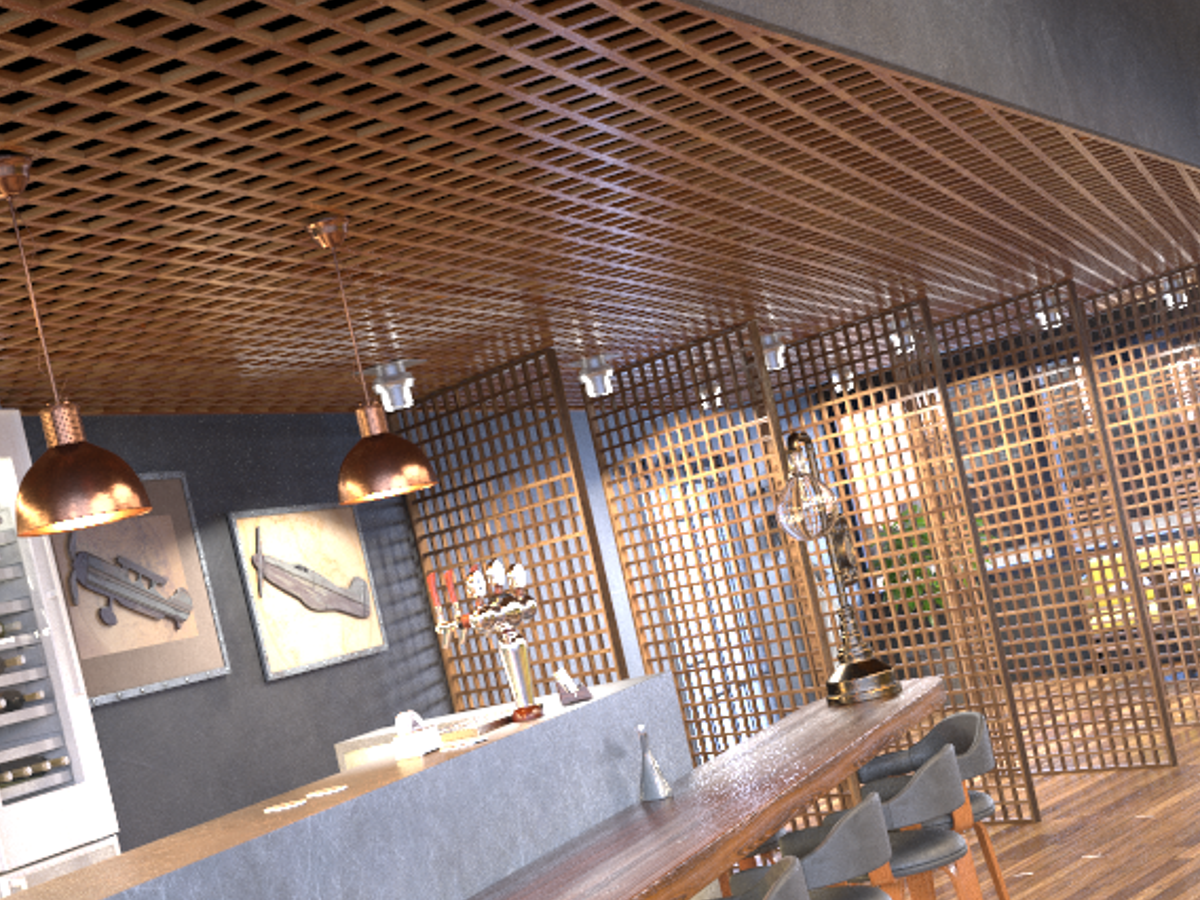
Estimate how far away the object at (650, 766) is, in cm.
505.9
